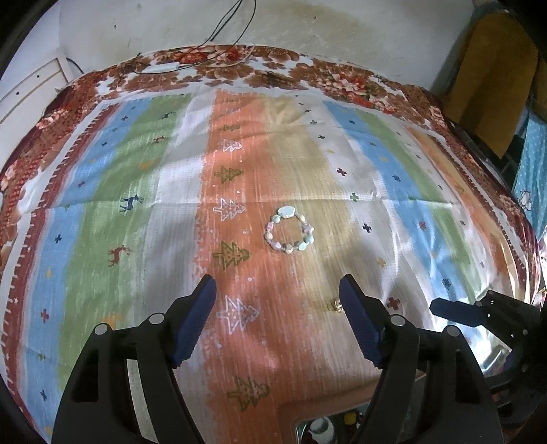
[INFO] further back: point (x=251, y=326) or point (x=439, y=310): point (x=251, y=326)
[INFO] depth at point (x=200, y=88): 0.476 metres
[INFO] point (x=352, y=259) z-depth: 0.256 metres
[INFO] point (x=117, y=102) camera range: 0.402 metres
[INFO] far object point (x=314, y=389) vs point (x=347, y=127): point (x=347, y=127)
